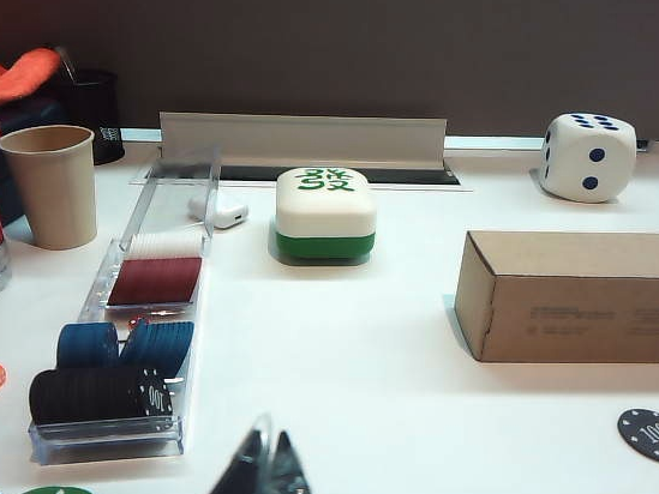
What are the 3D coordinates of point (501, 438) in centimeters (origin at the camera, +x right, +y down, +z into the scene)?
(9.6, 10.8, 31.2)

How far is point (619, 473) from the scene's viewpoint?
0.29 meters

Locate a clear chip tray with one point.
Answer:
[106,432]

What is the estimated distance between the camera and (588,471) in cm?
29.4

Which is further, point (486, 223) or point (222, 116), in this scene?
point (222, 116)

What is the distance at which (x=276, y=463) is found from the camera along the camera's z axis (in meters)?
0.29

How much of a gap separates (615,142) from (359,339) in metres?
0.39

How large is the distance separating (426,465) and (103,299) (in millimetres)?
243

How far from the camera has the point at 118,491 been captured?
0.27m

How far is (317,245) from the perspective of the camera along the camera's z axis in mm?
460

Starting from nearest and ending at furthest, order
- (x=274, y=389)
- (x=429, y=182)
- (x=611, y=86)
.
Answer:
(x=274, y=389) < (x=429, y=182) < (x=611, y=86)

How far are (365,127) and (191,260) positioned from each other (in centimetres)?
37.6

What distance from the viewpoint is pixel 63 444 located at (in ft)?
0.91

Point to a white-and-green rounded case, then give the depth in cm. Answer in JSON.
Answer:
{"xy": [325, 212], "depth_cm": 44.7}

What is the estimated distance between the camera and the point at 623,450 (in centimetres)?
30.8

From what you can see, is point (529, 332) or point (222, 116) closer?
point (529, 332)

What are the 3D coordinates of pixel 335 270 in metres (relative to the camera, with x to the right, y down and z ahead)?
(0.005, 0.020, 0.465)

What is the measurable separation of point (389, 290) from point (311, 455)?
0.571ft

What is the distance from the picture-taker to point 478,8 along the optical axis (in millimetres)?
672
